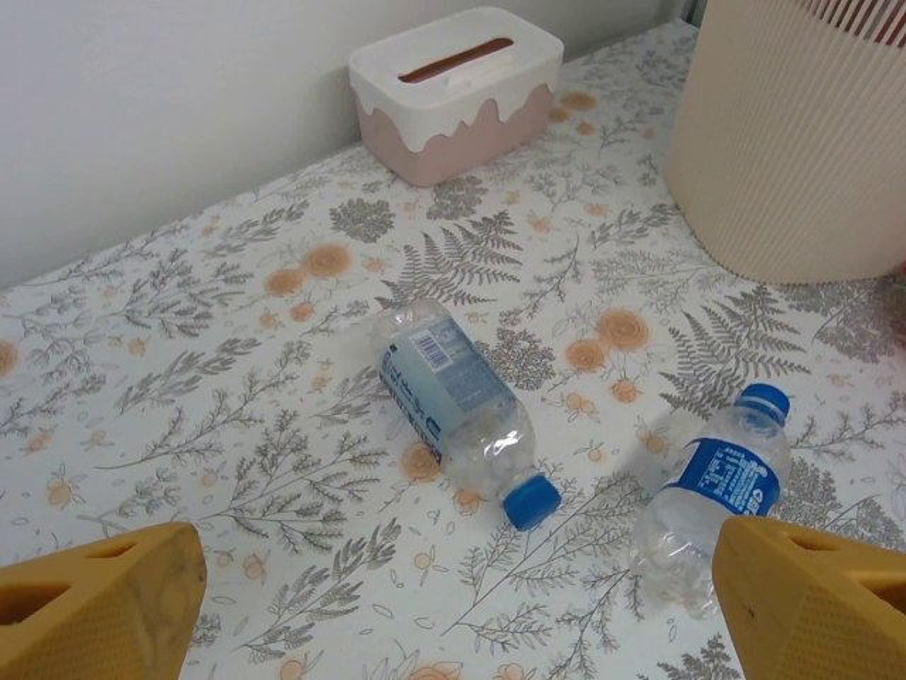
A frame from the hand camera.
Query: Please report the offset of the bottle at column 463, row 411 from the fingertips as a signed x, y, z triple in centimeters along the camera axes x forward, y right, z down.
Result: [24.0, 0.8, 0.8]
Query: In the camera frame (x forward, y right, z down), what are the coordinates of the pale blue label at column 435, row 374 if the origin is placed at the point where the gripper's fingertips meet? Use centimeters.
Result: [25.4, -0.9, -1.3]
